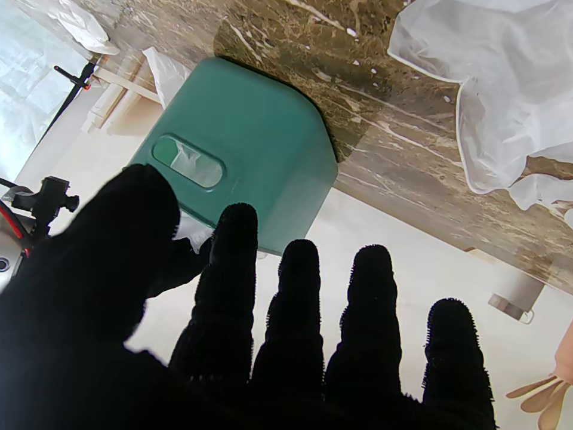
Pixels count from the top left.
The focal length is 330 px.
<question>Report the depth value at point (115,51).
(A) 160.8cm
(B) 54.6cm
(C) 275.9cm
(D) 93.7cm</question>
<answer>(B)</answer>
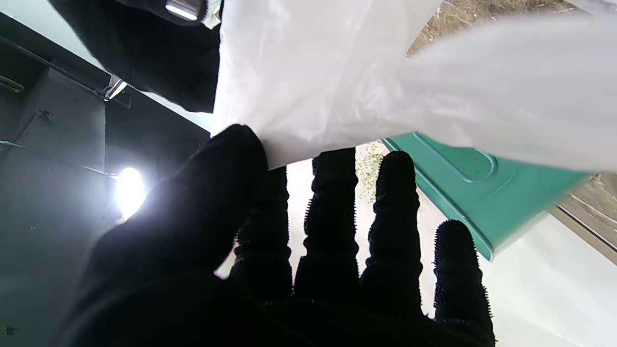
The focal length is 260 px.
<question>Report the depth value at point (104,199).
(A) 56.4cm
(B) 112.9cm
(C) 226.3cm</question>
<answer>(C)</answer>
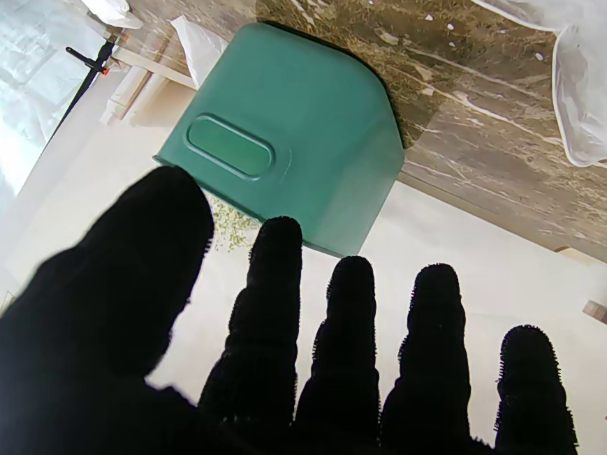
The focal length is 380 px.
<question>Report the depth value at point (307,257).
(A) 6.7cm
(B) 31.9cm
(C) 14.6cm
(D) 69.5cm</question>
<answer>(D)</answer>
